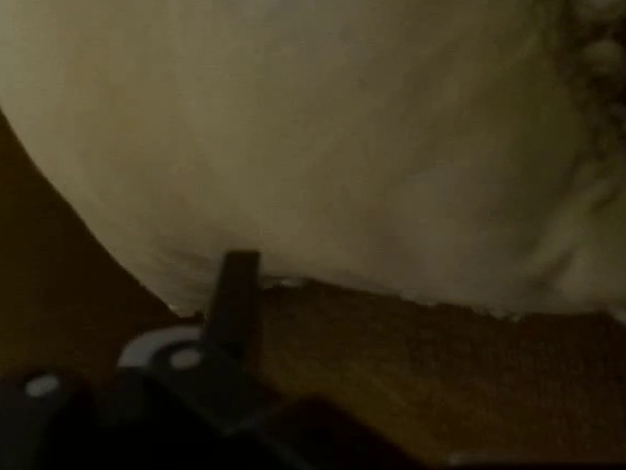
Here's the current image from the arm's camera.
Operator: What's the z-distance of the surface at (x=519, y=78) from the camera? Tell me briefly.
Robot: Maybe 6.5 inches.
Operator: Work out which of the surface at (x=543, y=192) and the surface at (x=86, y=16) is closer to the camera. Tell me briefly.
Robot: I'd say the surface at (x=543, y=192).
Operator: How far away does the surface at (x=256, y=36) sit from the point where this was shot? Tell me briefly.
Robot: Close to 7.3 inches.
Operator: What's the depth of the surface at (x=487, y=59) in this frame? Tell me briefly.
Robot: Depth: 6.6 inches.
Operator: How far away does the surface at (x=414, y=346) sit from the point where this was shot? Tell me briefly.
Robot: Roughly 14.1 inches from the viewpoint.
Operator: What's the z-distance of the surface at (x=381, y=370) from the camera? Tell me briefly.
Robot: Its depth is about 15.4 inches.
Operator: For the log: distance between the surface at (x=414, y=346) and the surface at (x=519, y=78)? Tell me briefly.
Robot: That's roughly 8.3 inches.
